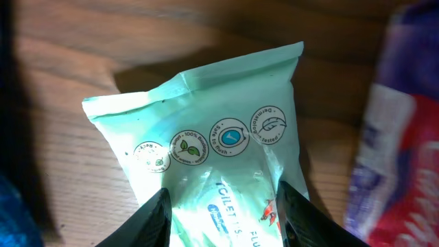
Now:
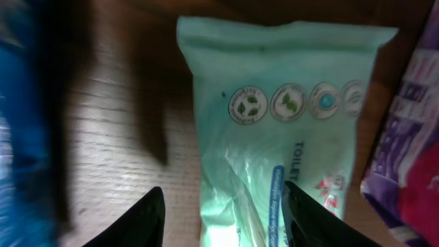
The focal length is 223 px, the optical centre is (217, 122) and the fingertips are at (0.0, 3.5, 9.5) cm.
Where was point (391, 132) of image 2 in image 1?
[357, 180]
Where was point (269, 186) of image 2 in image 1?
[213, 224]
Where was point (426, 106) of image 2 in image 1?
[382, 156]
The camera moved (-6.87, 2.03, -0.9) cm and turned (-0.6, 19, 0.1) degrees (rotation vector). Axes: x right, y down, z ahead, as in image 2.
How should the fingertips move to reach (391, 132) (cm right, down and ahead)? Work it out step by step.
In image 1: (357, 180)
Lens distortion: small
Without the rotation = (357, 180) rotated by (0.6, -19, -0.1) degrees = (269, 170)
Shift in x = 269 - 391 = -122 px
Pixels from centre = 269 - 217 = 52 px
Depth = (focal length · move right - pixels from centre · move ahead) / shift = (223 · (-6.87) - 52 · (-0.9)) / (-122) = (-1532.01 - (-46.8)) / (-122) = -1485.21 / (-122) = 12.2 cm
Right of the camera = (x - centre x) · depth / focal length = (391 - 217) · 12.2 / 223 = 9.5 cm
Down from the camera = (y - centre y) · depth / focal length = (132 - 122) · 12.2 / 223 = 0.5 cm
Offset = (right, down, depth) - fingertips = (9.5, 0.5, 12.2) - (0.0, 3.5, 9.5) = (9.5, -3.0, 2.7) cm
Would the fingertips close on that exact spot? no
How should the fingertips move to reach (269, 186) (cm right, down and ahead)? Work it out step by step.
In image 1: (213, 224)
Lens distortion: small
Without the rotation = (213, 224) rotated by (0.6, -19, -0.1) degrees = (136, 228)
Shift in x = 136 - 269 = -133 px
Pixels from centre = 136 - 217 = -81 px
Depth = (focal length · move right - pixels from centre · move ahead) / shift = (223 · (-6.87) - (-81) · (-0.9)) / (-133) = (-1532.01 - 72.9) / (-133) = -1604.91 / (-133) = 12.1 cm
Right of the camera = (x - centre x) · depth / focal length = (269 - 217) · 12.1 / 223 = 2.8 cm
Down from the camera = (y - centre y) · depth / focal length = (186 - 122) · 12.1 / 223 = 3.5 cm
Offset = (right, down, depth) - fingertips = (2.8, 3.5, 12.1) - (0.0, 3.5, 9.5) = (2.8, 0.0, 2.6) cm
Would the fingertips close on that exact spot? no
